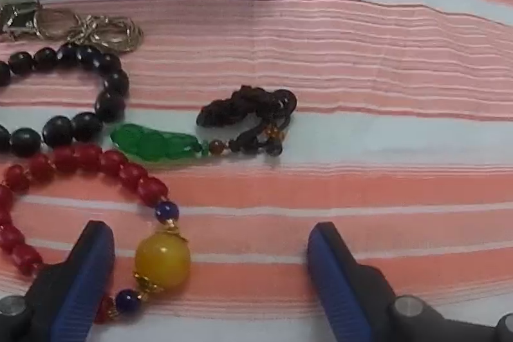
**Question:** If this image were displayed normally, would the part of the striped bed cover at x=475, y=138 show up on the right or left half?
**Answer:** right

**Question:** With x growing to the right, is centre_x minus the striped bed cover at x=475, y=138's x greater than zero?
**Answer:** no

